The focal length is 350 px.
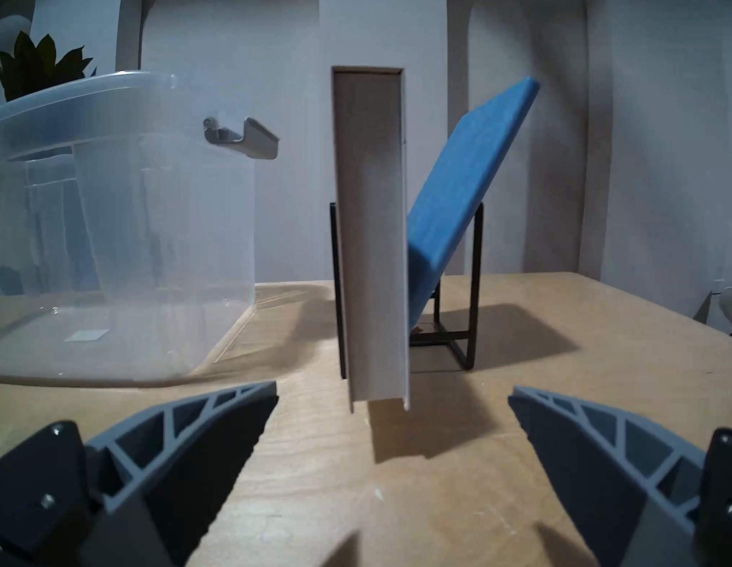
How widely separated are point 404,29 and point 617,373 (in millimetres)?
1438

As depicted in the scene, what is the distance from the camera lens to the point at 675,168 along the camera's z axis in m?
1.447

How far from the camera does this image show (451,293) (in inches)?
20.33

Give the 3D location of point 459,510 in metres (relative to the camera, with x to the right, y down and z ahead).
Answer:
(0.045, 0.112, 0.160)

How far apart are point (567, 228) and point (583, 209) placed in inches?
4.75

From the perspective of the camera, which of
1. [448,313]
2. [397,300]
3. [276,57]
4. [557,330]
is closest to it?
[397,300]

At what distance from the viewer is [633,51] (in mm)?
1306

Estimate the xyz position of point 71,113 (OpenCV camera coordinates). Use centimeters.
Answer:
(-19.6, -11.2, 20.3)

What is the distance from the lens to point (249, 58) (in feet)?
4.569

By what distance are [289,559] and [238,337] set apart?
0.271m

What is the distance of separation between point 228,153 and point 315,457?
0.296 meters

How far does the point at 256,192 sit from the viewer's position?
1521 mm

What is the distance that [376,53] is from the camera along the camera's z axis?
49.91 inches

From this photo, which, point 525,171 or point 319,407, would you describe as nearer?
point 319,407

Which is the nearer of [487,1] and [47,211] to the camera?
[47,211]

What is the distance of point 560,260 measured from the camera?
1.719 metres

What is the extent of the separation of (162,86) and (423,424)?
0.280 m

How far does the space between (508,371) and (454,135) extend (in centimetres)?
24.1

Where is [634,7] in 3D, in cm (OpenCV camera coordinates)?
(123.0, -130.8, 125.4)

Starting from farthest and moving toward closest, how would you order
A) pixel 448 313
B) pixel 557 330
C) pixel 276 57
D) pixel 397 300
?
pixel 276 57 > pixel 448 313 > pixel 557 330 > pixel 397 300

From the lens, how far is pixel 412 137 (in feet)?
4.424

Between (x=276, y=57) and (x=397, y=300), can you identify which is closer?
(x=397, y=300)

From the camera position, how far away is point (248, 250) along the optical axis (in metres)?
0.447
